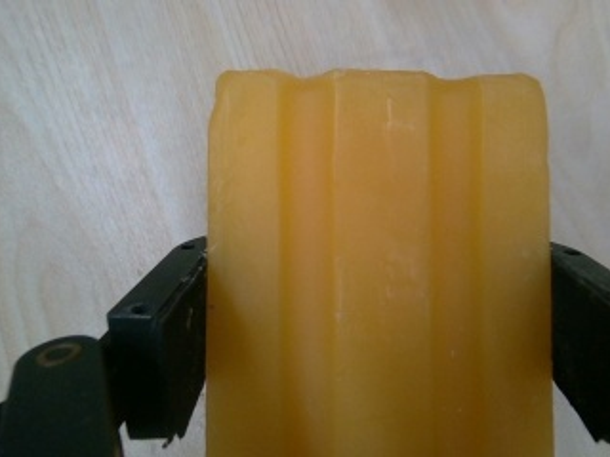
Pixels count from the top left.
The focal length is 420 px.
Find the real distance, not the image one, between the surface at (54, 332) and the soap @ (382, 265). (Unit: cm) Roughly is fine. Return JSON.
Answer: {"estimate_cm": 10}
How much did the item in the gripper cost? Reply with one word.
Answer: Unknown
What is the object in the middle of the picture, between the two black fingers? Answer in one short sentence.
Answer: It is a yellow-orange block with long grooves, which looks like a bar of soap.
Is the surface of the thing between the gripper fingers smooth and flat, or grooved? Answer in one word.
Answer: Grooved
Is the surface at (365, 385) farther from the camera than the surface at (54, 332)? Return JSON.
Answer: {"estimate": false}
